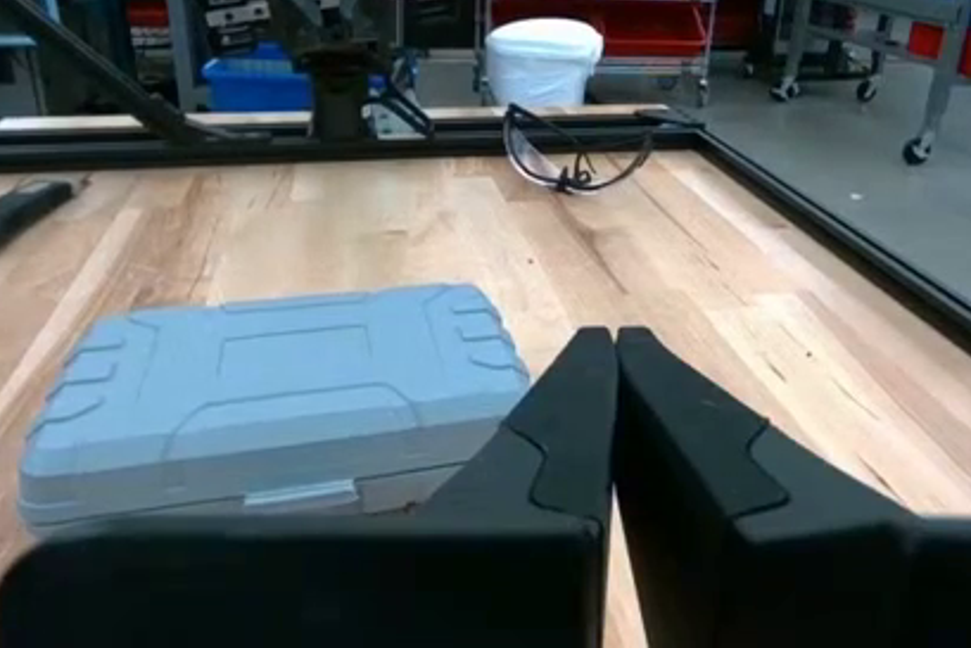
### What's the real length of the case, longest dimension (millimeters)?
roughly 199 mm

